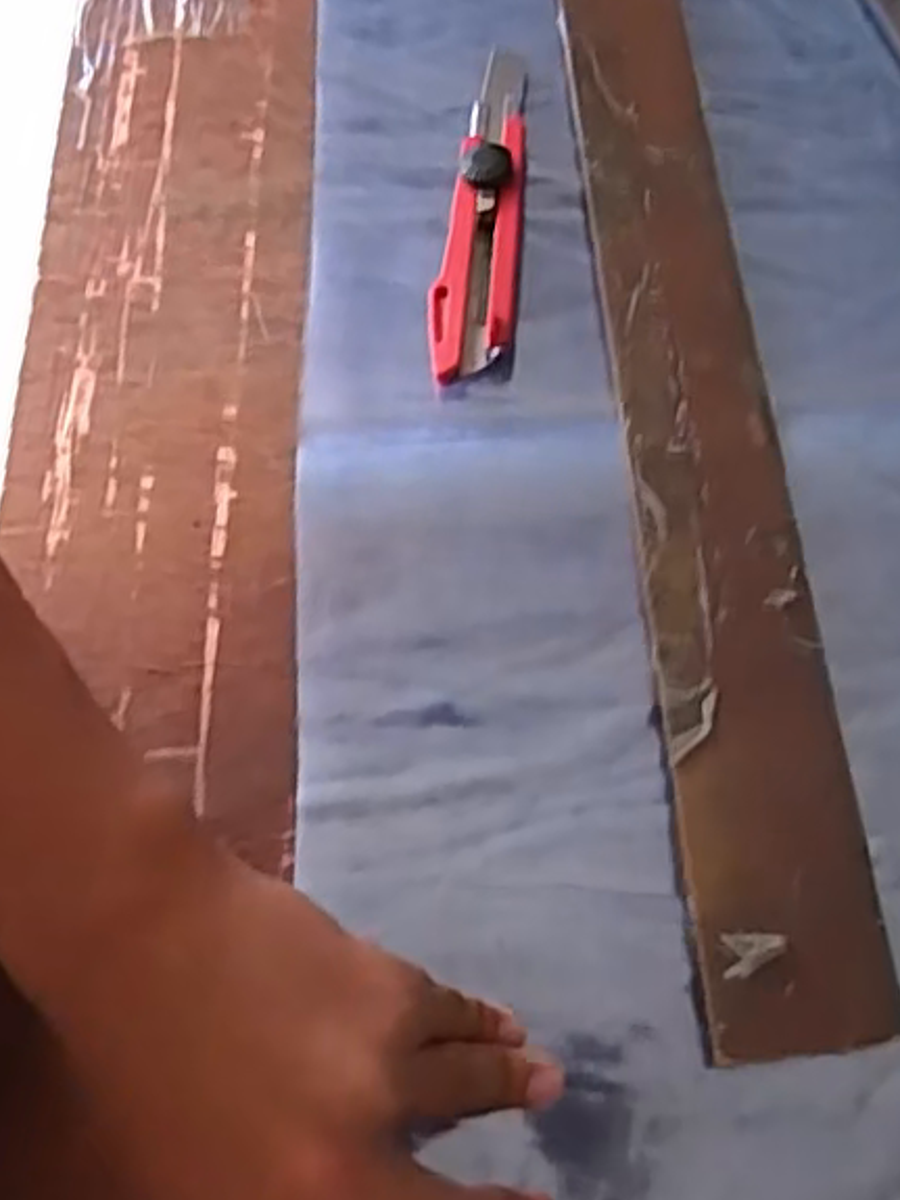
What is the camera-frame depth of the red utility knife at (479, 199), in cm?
47.6
